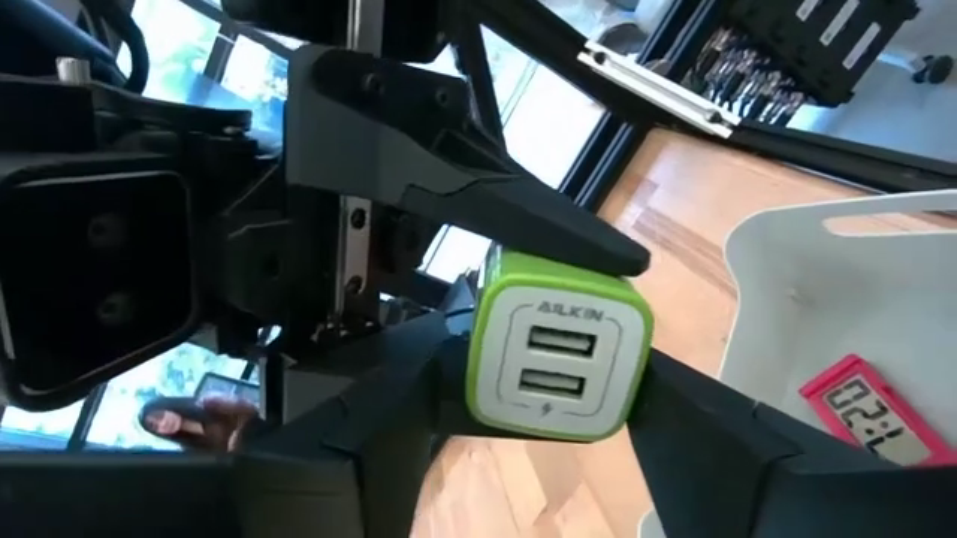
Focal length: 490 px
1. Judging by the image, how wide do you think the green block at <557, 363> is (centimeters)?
3.2 cm
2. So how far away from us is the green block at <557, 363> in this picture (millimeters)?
88 mm
